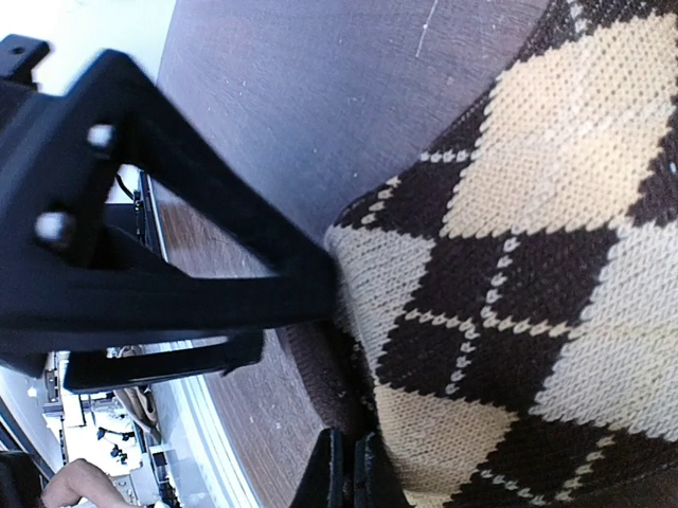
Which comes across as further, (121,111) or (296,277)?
(296,277)

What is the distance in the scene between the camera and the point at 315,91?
4.35 inches

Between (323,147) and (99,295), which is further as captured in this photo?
(323,147)

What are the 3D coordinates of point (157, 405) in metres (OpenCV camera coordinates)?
(-0.320, 0.264, 0.520)

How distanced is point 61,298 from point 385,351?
2.55 inches

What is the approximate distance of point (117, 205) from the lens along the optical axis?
0.387 meters

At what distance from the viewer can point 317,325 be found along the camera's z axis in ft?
0.319

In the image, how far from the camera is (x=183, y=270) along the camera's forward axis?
265 millimetres

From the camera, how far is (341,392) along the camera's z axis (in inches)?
3.61

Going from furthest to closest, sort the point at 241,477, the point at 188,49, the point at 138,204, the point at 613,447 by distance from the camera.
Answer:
the point at 138,204 → the point at 188,49 → the point at 241,477 → the point at 613,447

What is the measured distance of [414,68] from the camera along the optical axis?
0.077 metres

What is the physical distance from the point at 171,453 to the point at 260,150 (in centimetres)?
55.9

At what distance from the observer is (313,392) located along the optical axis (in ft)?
0.321

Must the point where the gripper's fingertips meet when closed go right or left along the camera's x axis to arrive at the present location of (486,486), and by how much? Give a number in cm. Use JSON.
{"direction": "right", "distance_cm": 3.0}

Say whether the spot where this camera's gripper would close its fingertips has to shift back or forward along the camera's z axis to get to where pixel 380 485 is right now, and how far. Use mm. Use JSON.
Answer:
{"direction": "back", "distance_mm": 29}

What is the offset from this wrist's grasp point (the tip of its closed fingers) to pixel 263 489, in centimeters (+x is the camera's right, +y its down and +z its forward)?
(-4.7, 7.9, 7.6)

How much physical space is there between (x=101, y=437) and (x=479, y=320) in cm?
388.0

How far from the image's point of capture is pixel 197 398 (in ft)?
0.862

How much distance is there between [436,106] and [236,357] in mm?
104

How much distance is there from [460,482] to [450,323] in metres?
0.039

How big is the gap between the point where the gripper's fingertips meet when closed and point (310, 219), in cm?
6.9

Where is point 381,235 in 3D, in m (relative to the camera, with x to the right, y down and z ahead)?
(0.008, -0.004, 0.078)

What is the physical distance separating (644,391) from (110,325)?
8.7 centimetres

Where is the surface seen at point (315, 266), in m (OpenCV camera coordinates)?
(-0.007, 0.003, 0.086)

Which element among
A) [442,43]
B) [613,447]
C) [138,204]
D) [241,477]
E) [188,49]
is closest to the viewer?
[613,447]

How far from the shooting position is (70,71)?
394 millimetres

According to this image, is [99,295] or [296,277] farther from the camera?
[296,277]
